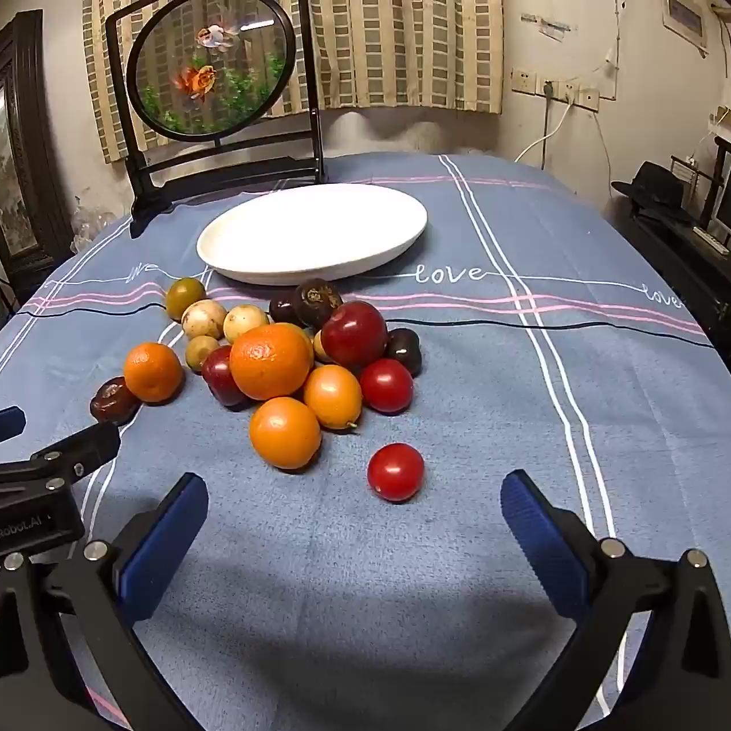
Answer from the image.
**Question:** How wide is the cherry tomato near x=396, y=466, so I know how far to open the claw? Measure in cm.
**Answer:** ~2.8cm.

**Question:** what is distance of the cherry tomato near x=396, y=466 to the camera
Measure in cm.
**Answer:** ~16.7cm.

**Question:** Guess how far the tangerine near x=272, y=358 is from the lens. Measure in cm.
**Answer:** ~18.3cm.

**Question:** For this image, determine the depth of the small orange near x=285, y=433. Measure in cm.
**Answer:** ~17.6cm.

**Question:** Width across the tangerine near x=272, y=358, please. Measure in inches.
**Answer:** ~1.8in.

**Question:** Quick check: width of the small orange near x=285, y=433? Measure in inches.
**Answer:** ~1.5in.

